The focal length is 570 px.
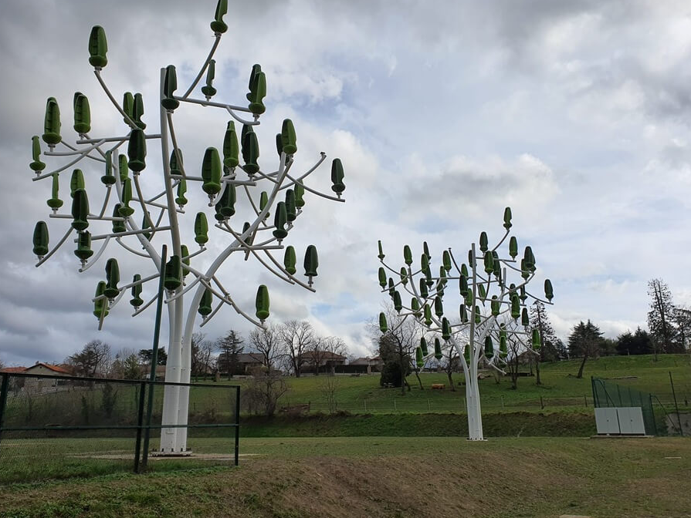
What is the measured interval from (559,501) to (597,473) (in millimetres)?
4774

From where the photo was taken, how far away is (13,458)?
6.88m

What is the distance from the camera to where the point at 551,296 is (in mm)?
27437

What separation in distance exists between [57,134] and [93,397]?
6891mm

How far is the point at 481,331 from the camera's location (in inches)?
1025

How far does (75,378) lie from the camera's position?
7624 millimetres

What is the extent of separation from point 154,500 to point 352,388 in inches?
2266

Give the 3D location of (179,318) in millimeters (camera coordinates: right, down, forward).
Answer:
(-3819, 1375, 13060)

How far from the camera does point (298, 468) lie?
412 inches

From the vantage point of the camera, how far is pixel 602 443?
76.5 ft

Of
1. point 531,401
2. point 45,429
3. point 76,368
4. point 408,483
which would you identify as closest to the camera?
point 45,429

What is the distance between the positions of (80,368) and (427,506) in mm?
67981

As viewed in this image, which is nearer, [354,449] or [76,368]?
[354,449]

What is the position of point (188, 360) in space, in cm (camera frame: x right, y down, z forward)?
(-366, 237, 1329)

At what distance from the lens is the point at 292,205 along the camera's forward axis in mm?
14612

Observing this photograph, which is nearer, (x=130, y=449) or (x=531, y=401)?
(x=130, y=449)

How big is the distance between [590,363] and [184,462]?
7269 cm

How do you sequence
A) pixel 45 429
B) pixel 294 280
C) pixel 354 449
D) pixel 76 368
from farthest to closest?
pixel 76 368
pixel 354 449
pixel 294 280
pixel 45 429

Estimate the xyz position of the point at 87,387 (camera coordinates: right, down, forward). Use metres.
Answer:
(-3.70, 1.85, 8.15)

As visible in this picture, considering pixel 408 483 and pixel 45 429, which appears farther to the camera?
pixel 408 483

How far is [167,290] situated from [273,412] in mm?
33607

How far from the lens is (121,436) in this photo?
8.74 metres

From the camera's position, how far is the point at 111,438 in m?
8.55
